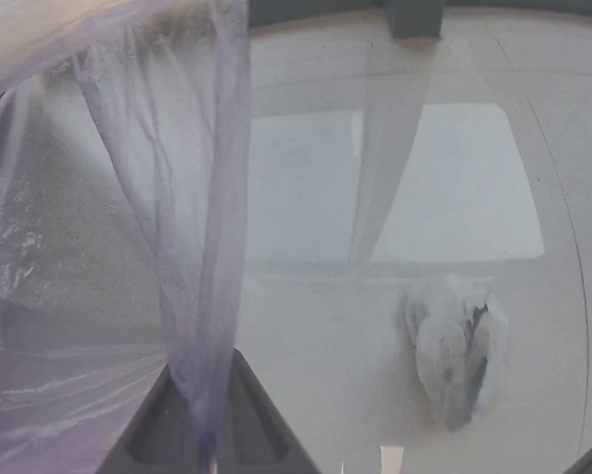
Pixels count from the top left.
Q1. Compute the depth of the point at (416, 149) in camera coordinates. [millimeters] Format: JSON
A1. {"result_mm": 297}

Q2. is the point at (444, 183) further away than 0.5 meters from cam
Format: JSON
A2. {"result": false}

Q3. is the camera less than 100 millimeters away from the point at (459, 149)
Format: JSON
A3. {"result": false}

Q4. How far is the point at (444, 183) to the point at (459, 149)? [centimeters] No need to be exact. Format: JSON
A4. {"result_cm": 4}

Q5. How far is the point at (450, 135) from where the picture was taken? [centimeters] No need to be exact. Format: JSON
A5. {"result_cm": 30}

